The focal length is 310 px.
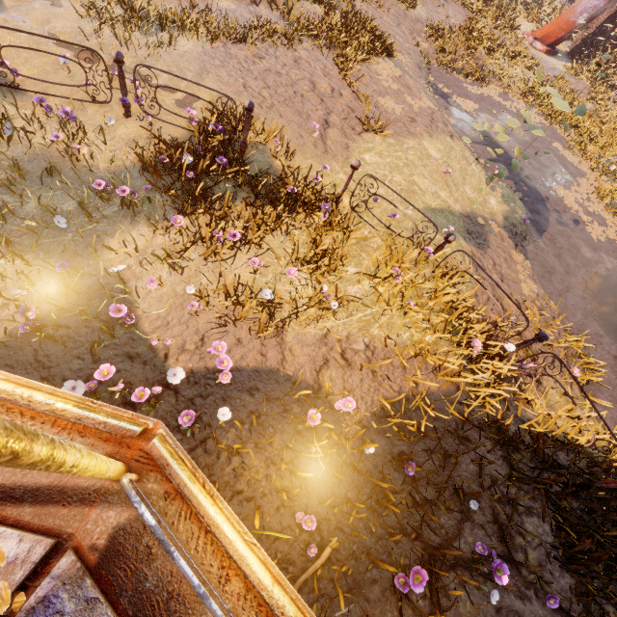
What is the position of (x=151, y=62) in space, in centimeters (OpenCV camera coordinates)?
(-326, -512, 641)

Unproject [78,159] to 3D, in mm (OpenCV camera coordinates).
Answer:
(-3421, -2216, 4590)

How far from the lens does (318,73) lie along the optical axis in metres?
8.37

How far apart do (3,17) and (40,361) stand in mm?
6857

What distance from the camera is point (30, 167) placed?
4441 millimetres

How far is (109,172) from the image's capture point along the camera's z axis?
4738 mm

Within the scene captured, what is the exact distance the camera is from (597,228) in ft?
33.8

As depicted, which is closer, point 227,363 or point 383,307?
point 227,363

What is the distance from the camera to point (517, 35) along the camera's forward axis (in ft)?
58.3

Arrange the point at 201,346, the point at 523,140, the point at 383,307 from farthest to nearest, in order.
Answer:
the point at 523,140
the point at 383,307
the point at 201,346

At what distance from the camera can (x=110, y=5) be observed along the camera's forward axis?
6820 mm

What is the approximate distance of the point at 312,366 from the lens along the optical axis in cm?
388

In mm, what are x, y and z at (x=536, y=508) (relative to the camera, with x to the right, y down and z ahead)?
(2562, 2248, 3467)

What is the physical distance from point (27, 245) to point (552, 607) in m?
7.30

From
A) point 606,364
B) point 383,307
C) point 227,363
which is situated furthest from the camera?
point 606,364

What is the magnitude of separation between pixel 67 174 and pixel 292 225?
3.41m

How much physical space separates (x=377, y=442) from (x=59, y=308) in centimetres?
412

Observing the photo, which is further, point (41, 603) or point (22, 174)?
point (22, 174)

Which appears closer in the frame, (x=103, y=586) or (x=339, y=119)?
(x=103, y=586)

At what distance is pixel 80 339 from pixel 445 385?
452 centimetres

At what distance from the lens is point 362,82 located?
8969 millimetres

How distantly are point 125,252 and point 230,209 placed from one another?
1.62 metres

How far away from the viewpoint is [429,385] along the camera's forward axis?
390cm
